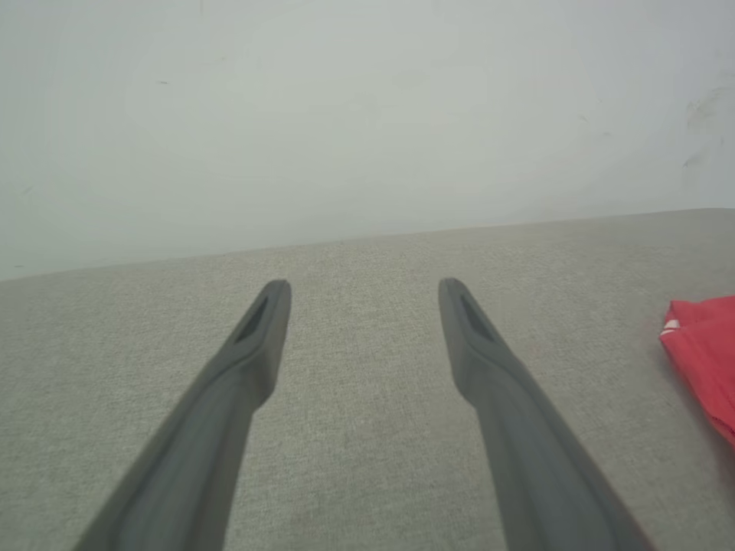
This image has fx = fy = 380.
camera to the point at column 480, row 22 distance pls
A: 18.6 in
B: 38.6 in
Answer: A: 18.6 in
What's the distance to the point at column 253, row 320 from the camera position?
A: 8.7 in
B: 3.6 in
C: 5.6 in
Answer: B: 3.6 in
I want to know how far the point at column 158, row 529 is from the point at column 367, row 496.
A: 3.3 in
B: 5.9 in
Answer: B: 5.9 in
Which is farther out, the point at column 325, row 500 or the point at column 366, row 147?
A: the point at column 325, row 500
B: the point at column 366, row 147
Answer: B: the point at column 366, row 147
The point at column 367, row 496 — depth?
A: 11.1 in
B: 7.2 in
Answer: B: 7.2 in
